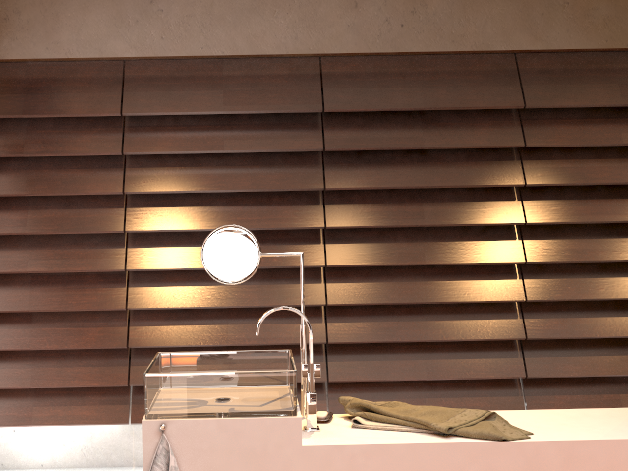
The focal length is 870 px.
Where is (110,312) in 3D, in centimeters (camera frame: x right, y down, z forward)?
(-102, 38, 430)

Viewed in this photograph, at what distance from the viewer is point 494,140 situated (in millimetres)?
4332

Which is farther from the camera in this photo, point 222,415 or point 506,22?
point 506,22

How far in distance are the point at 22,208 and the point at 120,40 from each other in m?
0.96

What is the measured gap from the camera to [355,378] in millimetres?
4309

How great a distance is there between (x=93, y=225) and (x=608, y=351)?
2.64 meters

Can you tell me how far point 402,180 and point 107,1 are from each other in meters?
1.69

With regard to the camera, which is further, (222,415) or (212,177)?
(212,177)

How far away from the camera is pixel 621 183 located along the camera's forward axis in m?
4.37

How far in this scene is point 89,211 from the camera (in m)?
4.24

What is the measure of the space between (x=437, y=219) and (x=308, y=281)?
2.31ft

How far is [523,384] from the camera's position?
4.44m

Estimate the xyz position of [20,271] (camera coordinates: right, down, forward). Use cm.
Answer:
(-143, 18, 417)

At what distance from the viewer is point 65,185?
13.8ft

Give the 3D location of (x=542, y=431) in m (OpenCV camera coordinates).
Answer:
(0.64, 0.55, 2.47)

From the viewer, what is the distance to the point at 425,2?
435cm

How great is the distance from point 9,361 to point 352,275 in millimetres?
1760

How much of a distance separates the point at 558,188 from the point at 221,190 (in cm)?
168

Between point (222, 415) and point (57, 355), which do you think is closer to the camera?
point (222, 415)

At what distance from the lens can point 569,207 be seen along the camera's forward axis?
439 cm

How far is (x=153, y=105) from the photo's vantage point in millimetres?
4214
